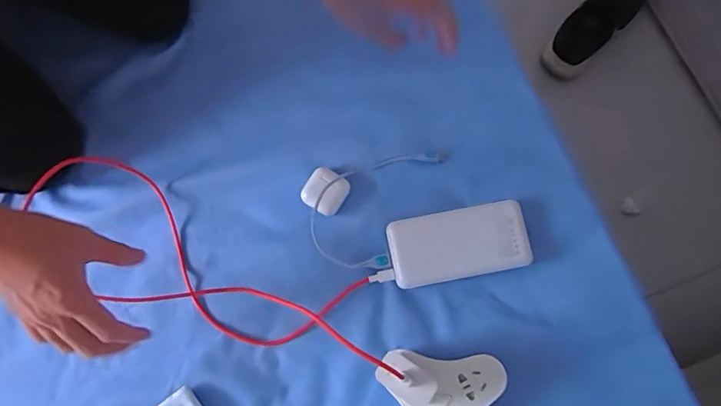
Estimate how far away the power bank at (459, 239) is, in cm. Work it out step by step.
Edge pixels: (390, 257), (527, 231)
Real span ≈ 14.2 cm
Span in pixels = √((527 - 390)² + (257 - 231)²) = 139 px
Focal length ≈ 500 px
Distance from the camera = focal length × real span / span in pixels = 500 × 14.2 / 139 = 51.1 cm
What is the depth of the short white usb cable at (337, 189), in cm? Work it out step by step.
Edge pixels: (316, 248), (446, 153)
Real span ≈ 17.0 cm
Span in pixels = √((446 - 316)² + (248 - 153)²) = 161 px
Distance from the camera = focal length × real span / span in pixels = 500 × 17.0 / 161 = 52.8 cm
